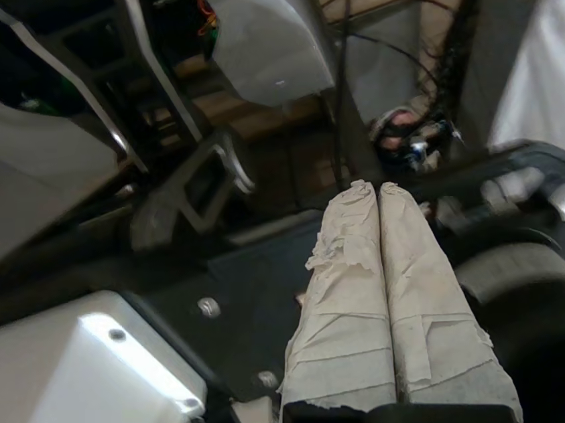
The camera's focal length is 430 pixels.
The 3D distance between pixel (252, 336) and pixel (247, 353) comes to 2 cm.
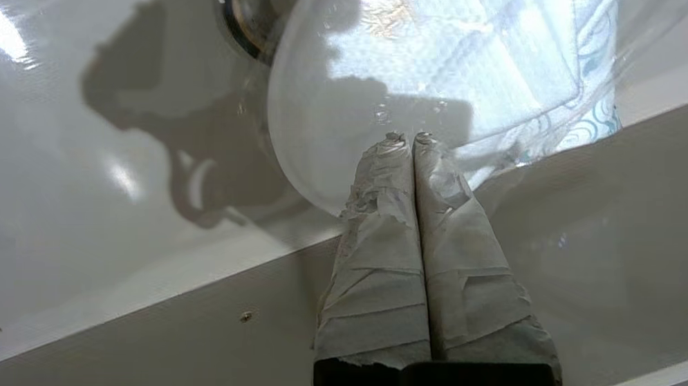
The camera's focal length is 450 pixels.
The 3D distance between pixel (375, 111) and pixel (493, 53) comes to 5 cm.
